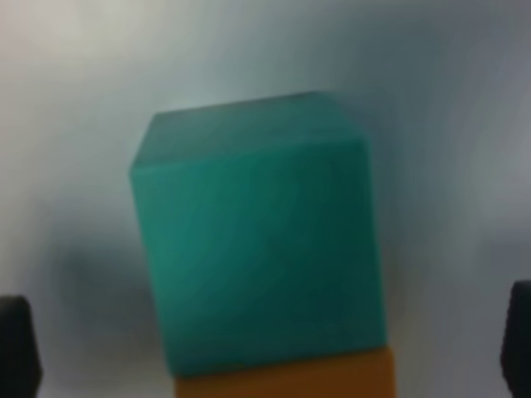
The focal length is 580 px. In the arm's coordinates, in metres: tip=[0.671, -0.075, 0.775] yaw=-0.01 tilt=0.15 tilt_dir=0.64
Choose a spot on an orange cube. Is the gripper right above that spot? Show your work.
Orange cube: at (288, 381)
Spot straight below the gripper: (264, 319)
Gap right in the picture ≈ 0.002 m
Gap up in the picture ≈ -0.006 m
Picture right, in the arm's axes = (cos(yaw), sin(yaw)) = (cos(-0.01), sin(-0.01)) = (1.000, -0.010)
Picture up, in the arm's axes = (-sin(yaw), cos(yaw)) = (0.010, 1.000)
Move = gap right · picture right + gap up · picture up = 0.002 · (1.000, -0.010) + (-0.006) · (0.010, 1.000) = (0.002, -0.006) m
New position = tip + move = (0.671, -0.075) + (0.002, -0.006) = (0.673, -0.081) m
Length of the move = √(0.002² + (-0.006)²) = 0.006 m
Lined up (within 0.02 m)? 0.006 < 0.02, so yes
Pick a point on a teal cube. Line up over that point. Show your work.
Teal cube: at (259, 235)
Spot straight below the gripper: (264, 319)
Gap right in the picture ≈ -0.002 m
Gap up in the picture ≈ 0.022 m
Picture right, in the arm's axes = (cos(yaw), sin(yaw)) = (cos(-0.01), sin(-0.01)) = (1.000, -0.010)
Picture up, in the arm's axes = (-sin(yaw), cos(yaw)) = (0.010, 1.000)
Move = gap right · picture right + gap up · picture up = -0.002 · (1.000, -0.010) + 0.022 · (0.010, 1.000) = (-0.002, 0.022) m
New position = tip + move = (0.671, -0.075) + (-0.002, 0.022) = (0.669, -0.053) m
Length of the move = √((-0.002)² + 0.022²) = 0.022 m
Lined up before moving (within 0.02 m)? 0.022 ≥ 0.02, so no
